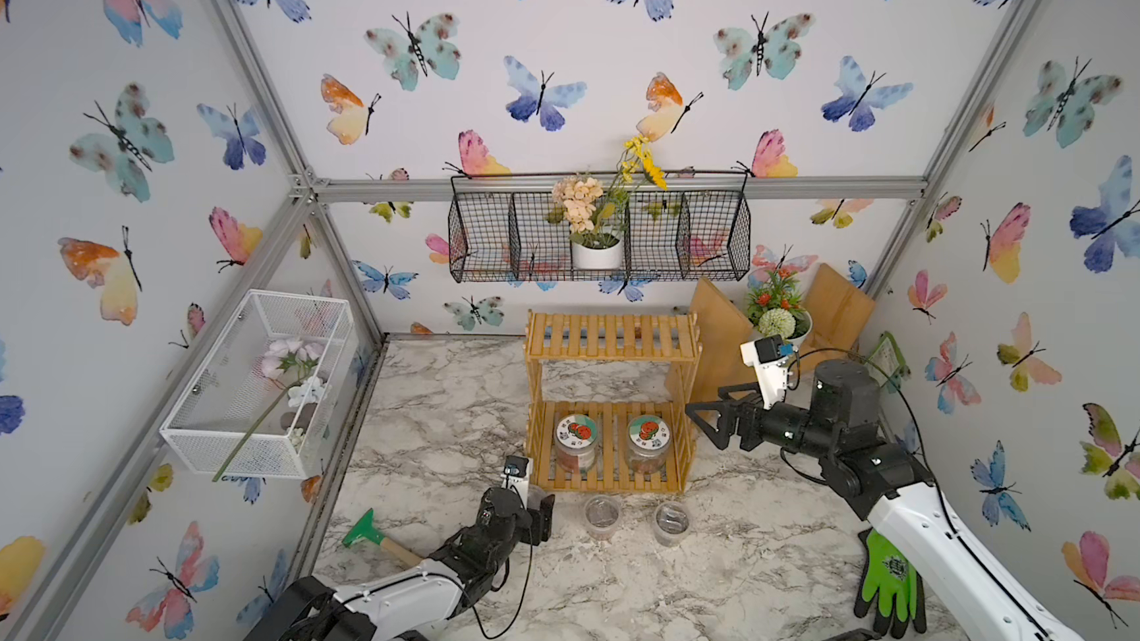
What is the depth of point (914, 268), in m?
1.034
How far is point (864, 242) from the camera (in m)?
1.067
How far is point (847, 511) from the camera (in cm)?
94.4
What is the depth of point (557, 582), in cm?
86.2
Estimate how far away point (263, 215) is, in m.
0.869
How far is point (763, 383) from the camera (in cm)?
64.5
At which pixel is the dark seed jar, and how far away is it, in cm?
(671, 520), 87.3 cm
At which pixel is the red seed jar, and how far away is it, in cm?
(603, 516), 87.3 cm
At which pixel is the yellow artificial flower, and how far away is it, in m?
(639, 157), 0.834 m
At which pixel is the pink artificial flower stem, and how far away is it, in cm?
(300, 356), 75.4 cm
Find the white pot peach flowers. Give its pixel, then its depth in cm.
(597, 235), 91.3 cm
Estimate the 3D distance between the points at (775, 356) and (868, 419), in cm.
13.0
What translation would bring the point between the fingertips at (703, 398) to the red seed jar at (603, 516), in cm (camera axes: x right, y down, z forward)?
-14.4, 21.1, 13.9
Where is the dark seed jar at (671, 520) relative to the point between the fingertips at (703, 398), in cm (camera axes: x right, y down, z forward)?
-2.4, 21.7, 13.9
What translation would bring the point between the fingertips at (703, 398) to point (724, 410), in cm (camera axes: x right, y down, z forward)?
0.5, 1.1, -9.5
